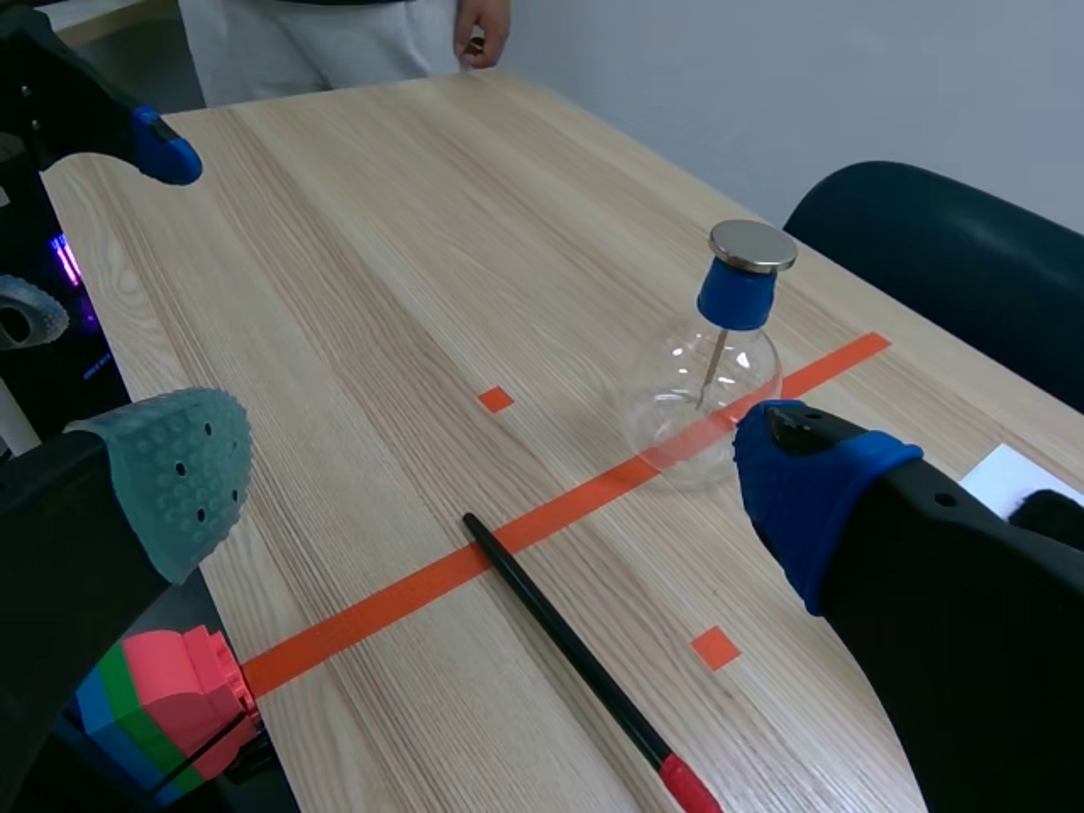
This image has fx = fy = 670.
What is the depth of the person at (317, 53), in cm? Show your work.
Real span ≈ 43.8 cm
Endpoints: (192, 53), (502, 53)
Span in the image = 502 - 192 = 310 px
Distance from the camera = focal length * real span / span in the image = 670 * 43.8 / 310 = 94.7 cm
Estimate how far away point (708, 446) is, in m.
0.405
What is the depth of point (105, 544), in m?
0.084
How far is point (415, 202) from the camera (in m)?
0.646
